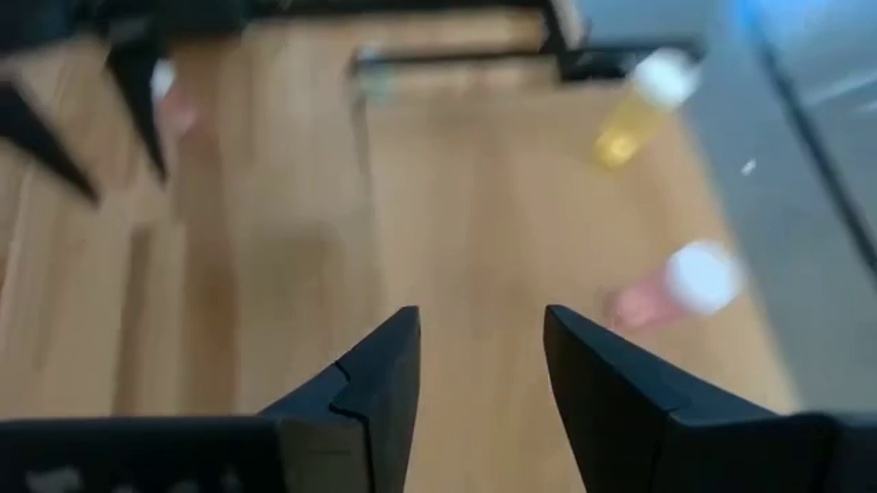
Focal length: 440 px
<question>If someone wants to set a spoon beside the pink bottle near [695, 285] on the same side as the gripper, which side, right or left, in the camera's view should they use?
A. left
B. right</question>
<answer>A.</answer>
<question>Scanning the camera image from right to left, does the yellow bottle near [662, 82] show up earlier than the gripper?
A. yes
B. no</question>
<answer>A.</answer>
